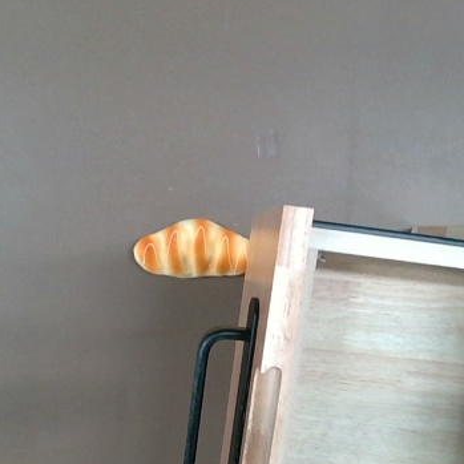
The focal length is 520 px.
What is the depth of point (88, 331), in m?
0.583
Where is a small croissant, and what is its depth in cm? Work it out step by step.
Position in the image: (189, 251)
Endpoints: (189, 220), (191, 277)
Size in pixels = √((191 − 189)² + (277 − 220)²) = 57 px
Real size ≈ 6.0 cm
Depth = focal length × real size ÷ size in pixels = 520 × 6.0 ÷ 57 = 54.7 cm
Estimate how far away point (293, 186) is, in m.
0.575
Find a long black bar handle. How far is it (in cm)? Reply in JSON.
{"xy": [188, 460], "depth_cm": 33.3}
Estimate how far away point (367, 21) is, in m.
0.557
